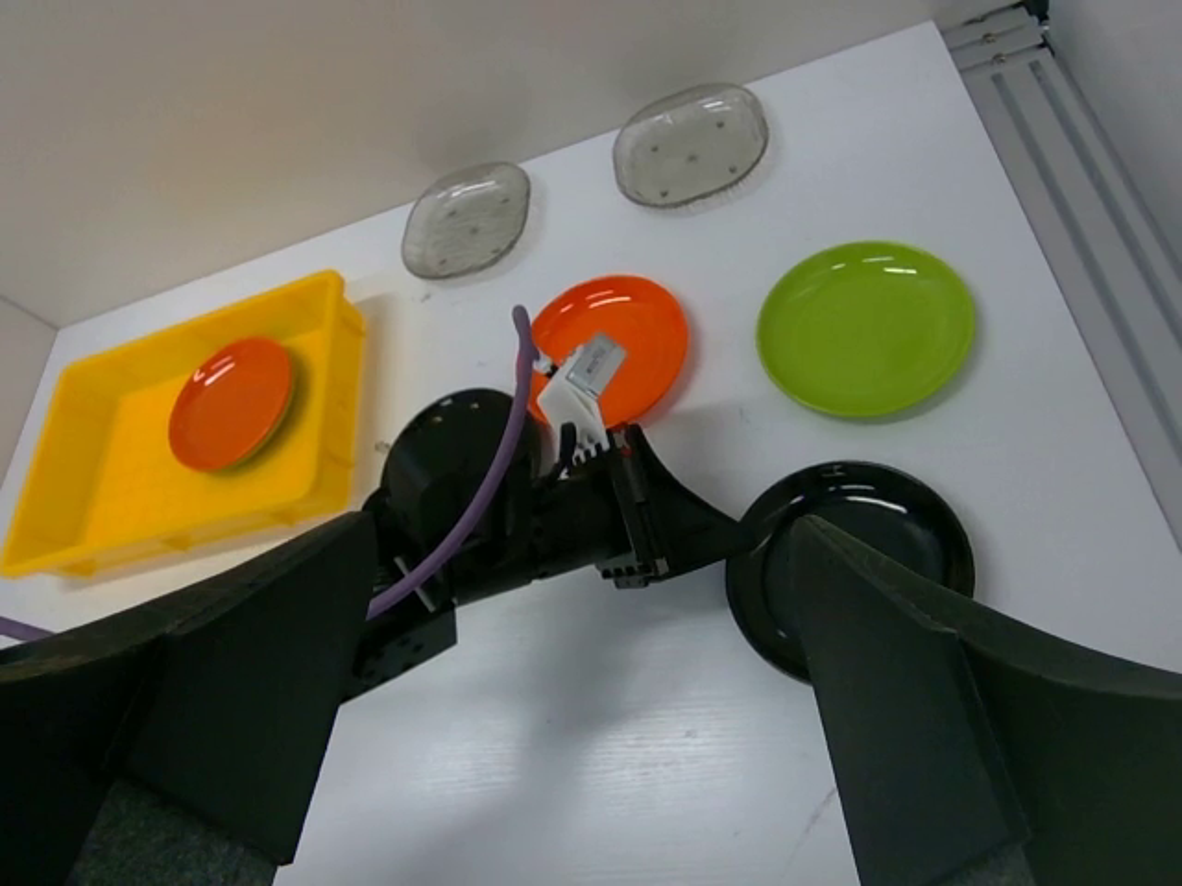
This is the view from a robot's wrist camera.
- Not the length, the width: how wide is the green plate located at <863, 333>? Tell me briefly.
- The green plate located at <863, 333> is roughly 0.149m across.
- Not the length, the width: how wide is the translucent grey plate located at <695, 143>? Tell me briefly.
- The translucent grey plate located at <695, 143> is roughly 0.144m across.
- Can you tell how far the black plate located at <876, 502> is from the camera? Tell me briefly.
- Looking through the camera, the black plate located at <876, 502> is about 0.469m away.
